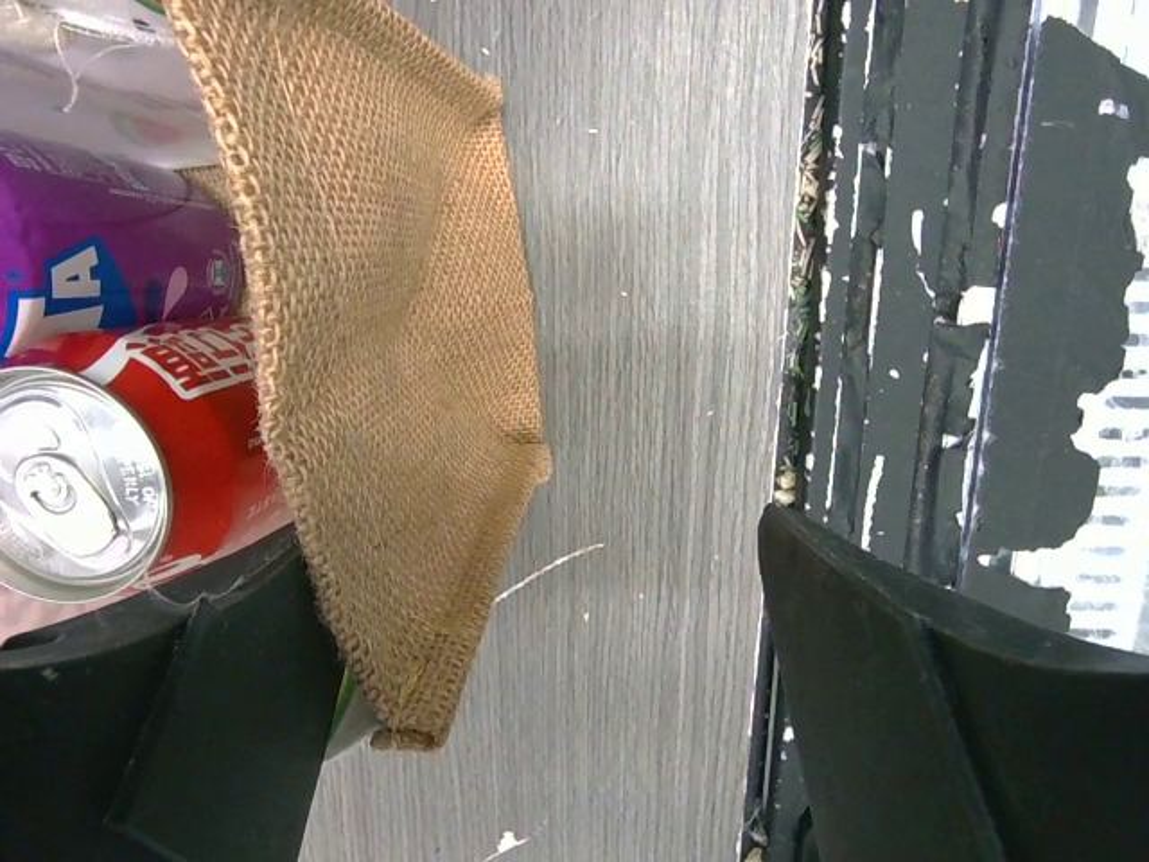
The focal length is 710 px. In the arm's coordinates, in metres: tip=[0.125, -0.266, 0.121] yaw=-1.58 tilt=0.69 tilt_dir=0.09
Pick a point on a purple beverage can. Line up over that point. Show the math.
Purple beverage can: at (114, 243)
Spot straight below the gripper: (593, 420)
Offset right in the picture ≈ -0.125 m
Offset up in the picture ≈ 0.059 m
Picture right, in the arm's axes = (cos(yaw), sin(yaw)) = (cos(-1.58), sin(-1.58)) = (-0.009, -1.000)
Picture up, in the arm's axes = (-sin(yaw), cos(yaw)) = (1.000, -0.009)
Move = offset right × picture right + offset up × picture up = -0.125 × (-0.009, -1.000) + 0.059 × (1.000, -0.009) = (0.060, 0.124) m
Target = tip + move = (0.125, -0.266) + (0.060, 0.124) = (0.185, -0.142) m
Length of the move = √(0.060² + 0.124²) = 0.138 m
Already lined up (within 0.02 m)? 0.138 ≥ 0.02, so no
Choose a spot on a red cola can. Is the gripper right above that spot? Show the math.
Red cola can: at (137, 476)
Spot straight below the gripper: (593, 420)
Offset right in the picture ≈ -0.093 m
Offset up in the picture ≈ 0.006 m (measured in the arm's xy plane; from this camera angle, the point appears below the landing spot)
Picture right, in the arm's axes = (cos(yaw), sin(yaw)) = (cos(-1.58), sin(-1.58)) = (-0.009, -1.000)
Picture up, in the arm's axes = (-sin(yaw), cos(yaw)) = (1.000, -0.009)
Move = offset right × picture right + offset up × picture up = -0.093 × (-0.009, -1.000) + 0.006 × (1.000, -0.009) = (0.007, 0.093) m
Target = tip + move = (0.125, -0.266) + (0.007, 0.093) = (0.132, -0.173) m
Length of the move = √(0.007² + 0.093²) = 0.093 m
Lined up (within 0.02 m)? 0.093 ≥ 0.02, so no
